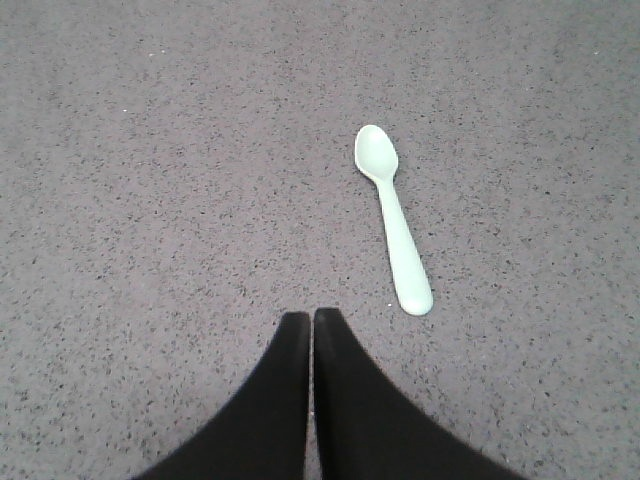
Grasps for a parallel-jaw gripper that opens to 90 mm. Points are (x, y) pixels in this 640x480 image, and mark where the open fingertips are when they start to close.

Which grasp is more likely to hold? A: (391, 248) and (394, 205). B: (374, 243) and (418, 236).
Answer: B

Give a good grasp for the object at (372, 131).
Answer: [[365, 216], [413, 210]]

